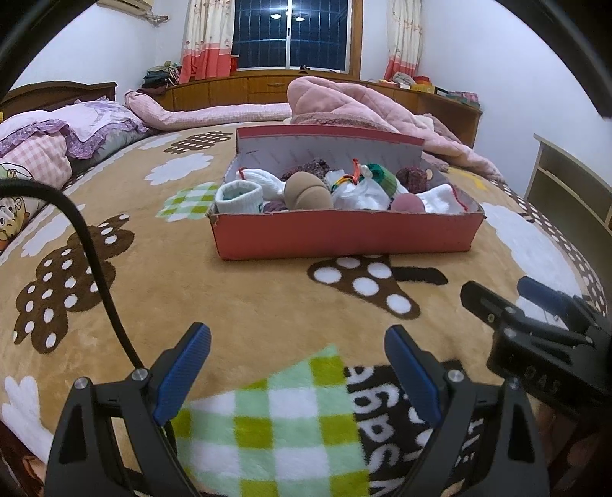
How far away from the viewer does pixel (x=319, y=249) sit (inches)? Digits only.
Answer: 8.0
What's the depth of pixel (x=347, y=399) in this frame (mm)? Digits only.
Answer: 117
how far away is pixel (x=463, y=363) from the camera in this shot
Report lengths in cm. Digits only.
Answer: 12.6
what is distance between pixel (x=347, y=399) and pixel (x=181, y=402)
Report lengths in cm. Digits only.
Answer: 9.1
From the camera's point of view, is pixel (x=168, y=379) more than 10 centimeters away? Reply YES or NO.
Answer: NO.
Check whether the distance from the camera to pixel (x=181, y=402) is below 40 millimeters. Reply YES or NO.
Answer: NO.
